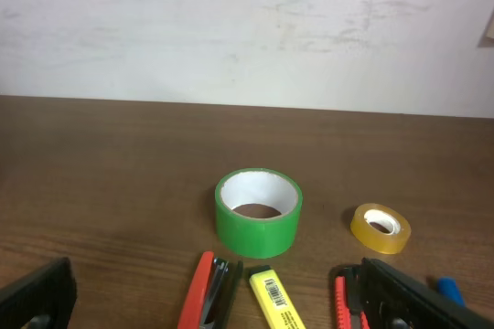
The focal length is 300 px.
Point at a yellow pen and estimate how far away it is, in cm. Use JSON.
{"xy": [281, 314], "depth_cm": 23.2}
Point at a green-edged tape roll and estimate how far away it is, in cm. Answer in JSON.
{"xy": [259, 238], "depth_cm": 27.9}
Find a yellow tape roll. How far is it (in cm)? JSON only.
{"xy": [381, 228], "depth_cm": 32.1}
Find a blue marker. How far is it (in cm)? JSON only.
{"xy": [445, 286], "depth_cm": 25.3}
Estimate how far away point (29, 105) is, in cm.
64.2
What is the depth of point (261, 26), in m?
0.537
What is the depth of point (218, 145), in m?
0.484
